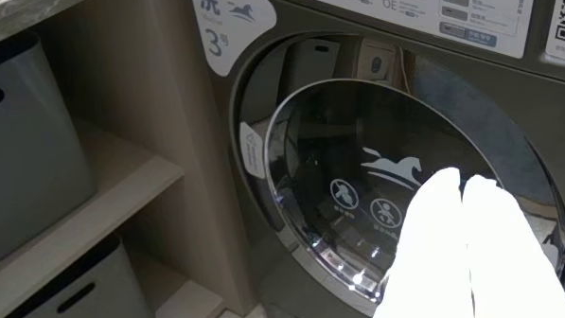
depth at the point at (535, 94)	0.628 m.
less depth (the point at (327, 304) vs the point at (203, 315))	The point at (327, 304).
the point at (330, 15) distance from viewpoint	0.733 m.
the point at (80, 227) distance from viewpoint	1.105 m.
